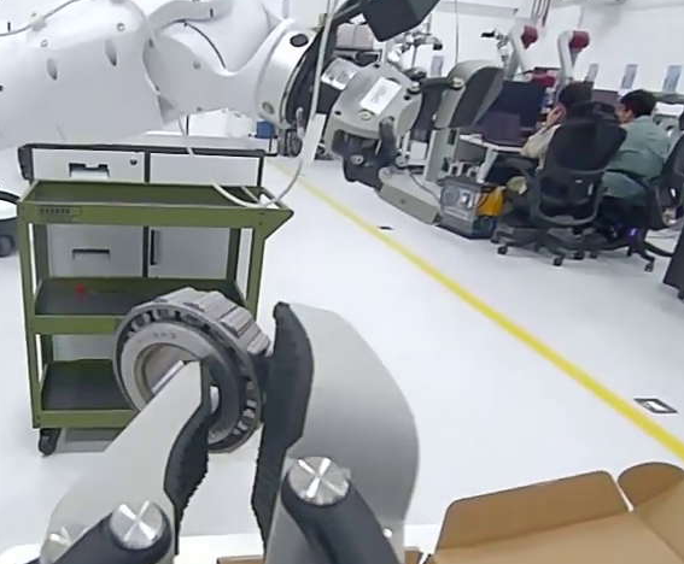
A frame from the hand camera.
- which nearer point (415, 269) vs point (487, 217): point (415, 269)
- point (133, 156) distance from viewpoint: 1.7 metres
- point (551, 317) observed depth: 3.5 metres
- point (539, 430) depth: 2.3 metres
